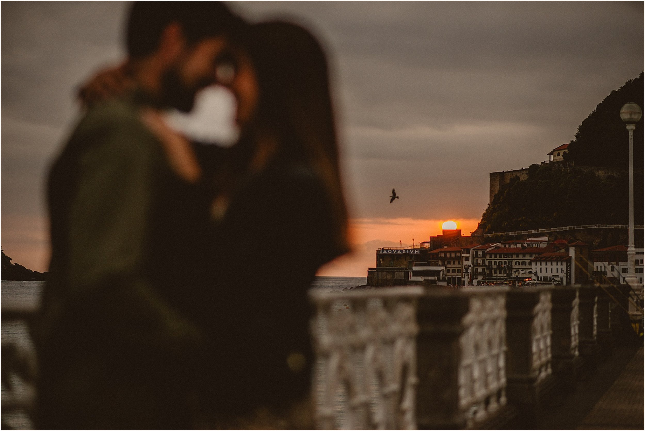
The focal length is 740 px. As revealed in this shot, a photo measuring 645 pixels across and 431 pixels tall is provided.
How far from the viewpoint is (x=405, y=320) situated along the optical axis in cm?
352

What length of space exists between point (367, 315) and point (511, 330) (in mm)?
3137

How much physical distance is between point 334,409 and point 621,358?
31.1 feet

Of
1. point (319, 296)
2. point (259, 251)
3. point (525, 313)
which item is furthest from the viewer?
point (525, 313)

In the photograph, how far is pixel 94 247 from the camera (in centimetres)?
115

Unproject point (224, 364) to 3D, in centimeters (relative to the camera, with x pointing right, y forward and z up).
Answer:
(-18, 139, -28)

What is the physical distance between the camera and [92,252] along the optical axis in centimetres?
115

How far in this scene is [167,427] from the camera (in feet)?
4.27

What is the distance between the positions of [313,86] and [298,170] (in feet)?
0.67

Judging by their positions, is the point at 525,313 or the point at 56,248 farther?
the point at 525,313

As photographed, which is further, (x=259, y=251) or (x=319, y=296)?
(x=319, y=296)

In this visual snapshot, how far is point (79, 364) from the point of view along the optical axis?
1234 mm

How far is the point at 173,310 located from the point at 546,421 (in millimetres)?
5292

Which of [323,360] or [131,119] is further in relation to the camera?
[323,360]

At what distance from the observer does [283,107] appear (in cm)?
145

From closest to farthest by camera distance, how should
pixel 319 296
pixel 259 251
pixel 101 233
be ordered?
pixel 101 233 < pixel 259 251 < pixel 319 296

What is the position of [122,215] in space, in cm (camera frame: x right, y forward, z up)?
(-31, 114, 0)

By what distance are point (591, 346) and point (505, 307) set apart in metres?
4.12

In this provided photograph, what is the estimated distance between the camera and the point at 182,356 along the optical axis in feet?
4.13

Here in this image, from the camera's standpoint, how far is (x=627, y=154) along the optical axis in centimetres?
6994

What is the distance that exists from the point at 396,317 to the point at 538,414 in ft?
10.4

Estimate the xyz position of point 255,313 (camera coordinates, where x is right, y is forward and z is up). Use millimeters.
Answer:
(-125, 1379, -182)

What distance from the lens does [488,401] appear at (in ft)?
17.4
